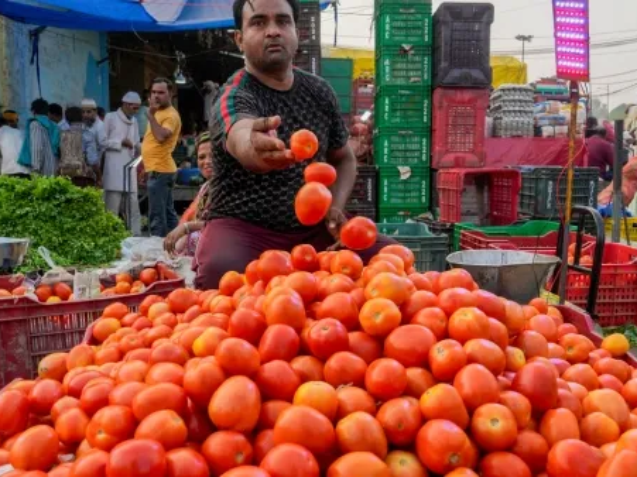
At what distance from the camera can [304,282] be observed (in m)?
2.07

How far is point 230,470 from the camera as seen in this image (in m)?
1.42

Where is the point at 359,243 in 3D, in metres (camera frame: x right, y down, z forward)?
(0.16, 0.02, 2.44)

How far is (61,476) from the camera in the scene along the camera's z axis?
147 cm

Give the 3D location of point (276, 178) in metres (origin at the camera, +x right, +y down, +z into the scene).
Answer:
(-0.22, -0.31, 3.29)

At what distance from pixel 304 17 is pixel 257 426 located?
8.12 m

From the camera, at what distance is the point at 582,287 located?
5.16 meters

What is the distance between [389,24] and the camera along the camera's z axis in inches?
324

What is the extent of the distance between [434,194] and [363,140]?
1.39 meters

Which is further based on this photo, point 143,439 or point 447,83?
point 447,83

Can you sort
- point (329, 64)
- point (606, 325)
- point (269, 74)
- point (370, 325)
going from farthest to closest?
point (329, 64) → point (606, 325) → point (269, 74) → point (370, 325)

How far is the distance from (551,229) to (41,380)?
17.0 ft

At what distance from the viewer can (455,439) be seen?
1456mm

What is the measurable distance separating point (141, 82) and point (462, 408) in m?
16.1

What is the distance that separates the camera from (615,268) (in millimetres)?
5055

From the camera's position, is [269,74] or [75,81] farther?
[75,81]

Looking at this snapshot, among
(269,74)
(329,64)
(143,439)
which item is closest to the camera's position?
(143,439)

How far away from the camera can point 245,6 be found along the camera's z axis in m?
3.13

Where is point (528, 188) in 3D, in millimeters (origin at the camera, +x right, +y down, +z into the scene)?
(2559, -609, 7567)

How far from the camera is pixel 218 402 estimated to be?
153cm

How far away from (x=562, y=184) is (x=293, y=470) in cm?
674

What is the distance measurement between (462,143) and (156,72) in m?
11.8

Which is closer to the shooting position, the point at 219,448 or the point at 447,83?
the point at 219,448
